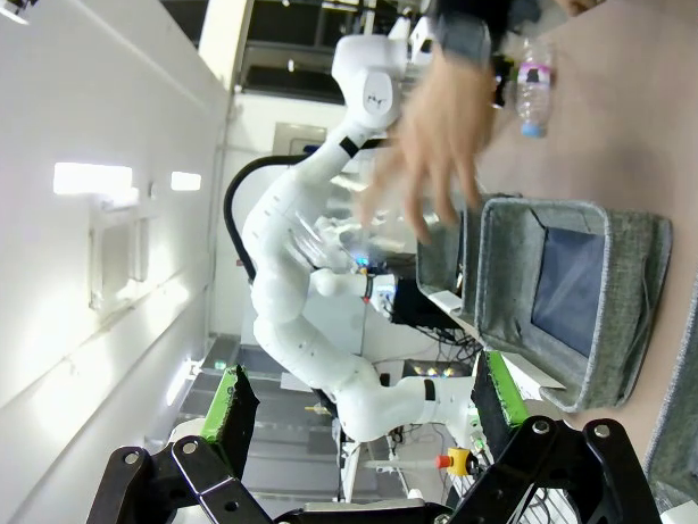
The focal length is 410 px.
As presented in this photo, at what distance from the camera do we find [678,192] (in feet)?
1.033

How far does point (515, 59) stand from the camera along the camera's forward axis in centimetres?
65.1

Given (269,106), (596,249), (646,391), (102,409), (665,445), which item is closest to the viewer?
(665,445)

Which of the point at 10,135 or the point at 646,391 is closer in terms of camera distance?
the point at 646,391

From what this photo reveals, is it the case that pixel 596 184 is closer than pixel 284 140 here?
Yes

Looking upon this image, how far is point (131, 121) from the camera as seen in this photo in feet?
8.935

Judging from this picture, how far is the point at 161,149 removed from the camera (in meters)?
3.395

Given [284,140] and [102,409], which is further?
[284,140]

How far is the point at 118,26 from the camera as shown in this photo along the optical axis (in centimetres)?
222.1

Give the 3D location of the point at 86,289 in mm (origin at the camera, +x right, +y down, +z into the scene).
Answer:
(-1724, 168, 2351)

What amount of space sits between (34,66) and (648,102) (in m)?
2.389

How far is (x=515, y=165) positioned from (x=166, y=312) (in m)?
3.848

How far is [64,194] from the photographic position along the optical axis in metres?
1.999

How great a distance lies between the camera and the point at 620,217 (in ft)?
1.059

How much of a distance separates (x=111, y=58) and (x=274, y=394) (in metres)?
3.929

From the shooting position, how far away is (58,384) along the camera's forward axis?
199.3 cm

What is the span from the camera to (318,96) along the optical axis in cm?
505.3

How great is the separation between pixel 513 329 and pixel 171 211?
382.4cm

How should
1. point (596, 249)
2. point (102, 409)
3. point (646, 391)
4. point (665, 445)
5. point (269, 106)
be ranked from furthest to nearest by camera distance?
point (269, 106)
point (102, 409)
point (596, 249)
point (646, 391)
point (665, 445)

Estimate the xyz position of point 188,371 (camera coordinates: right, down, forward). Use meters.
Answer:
(-1.983, 1.337, 4.730)

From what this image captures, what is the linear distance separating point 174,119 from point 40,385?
2721 millimetres

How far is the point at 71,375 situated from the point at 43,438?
0.472m

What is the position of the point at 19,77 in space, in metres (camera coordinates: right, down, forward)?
(-1.593, -0.915, 1.400)
